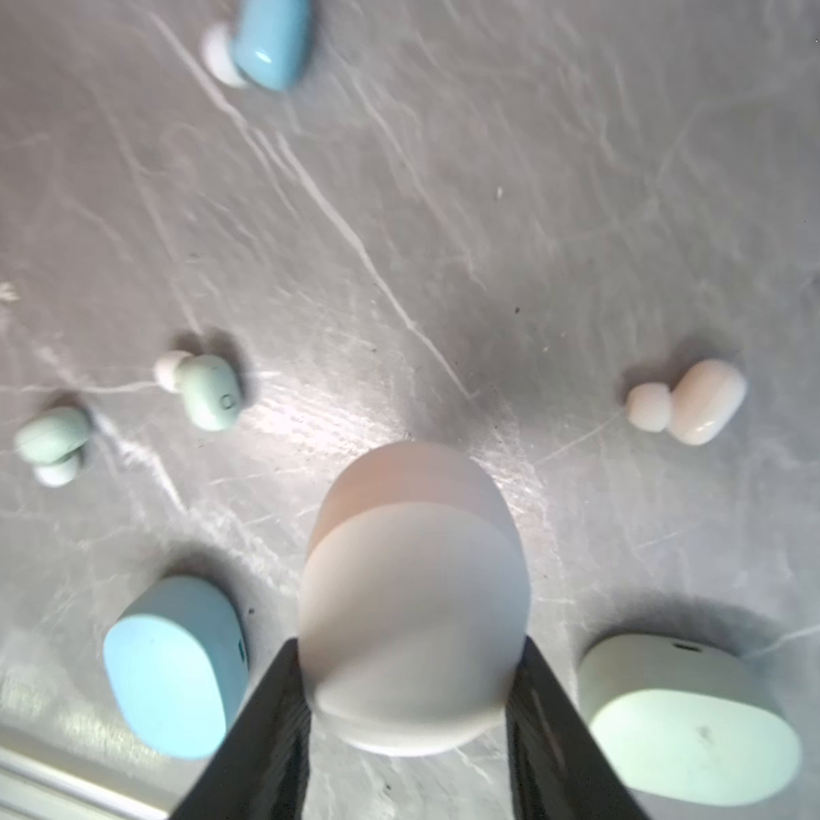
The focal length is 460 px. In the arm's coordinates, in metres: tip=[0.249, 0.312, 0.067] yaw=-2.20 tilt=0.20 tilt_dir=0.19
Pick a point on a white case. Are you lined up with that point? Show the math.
White case: at (412, 568)
Spot straight below the gripper: (405, 659)
Gap right in the image ≈ 0.003 m
Gap up in the image ≈ 0.031 m
Image right, in the arm's axes = (cos(yaw), sin(yaw)) = (cos(-2.20), sin(-2.20)) = (-0.589, -0.808)
Image up, in the arm's axes = (-sin(yaw), cos(yaw)) = (0.808, -0.589)
Move = gap right · image right + gap up · image up = 0.003 · (-0.589, -0.808) + 0.031 · (0.808, -0.589) = (0.023, -0.021) m
Target = tip + move = (0.249, 0.312) + (0.023, -0.021) = (0.272, 0.291) m
Length of the move = √(0.023² + (-0.021)²) = 0.031 m
Lined up (within 0.02 m)? 0.031 ≥ 0.02, so no
